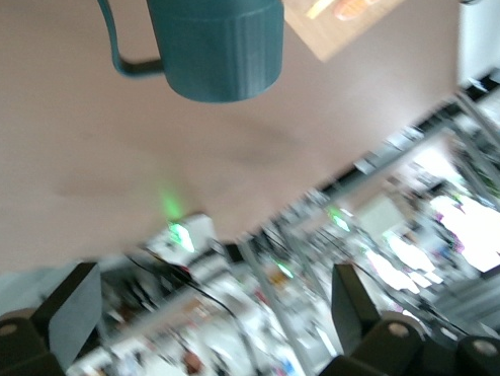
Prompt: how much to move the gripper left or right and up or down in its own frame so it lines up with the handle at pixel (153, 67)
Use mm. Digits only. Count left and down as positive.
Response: [47, -100]

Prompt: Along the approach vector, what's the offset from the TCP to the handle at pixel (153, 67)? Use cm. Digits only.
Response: 9.8

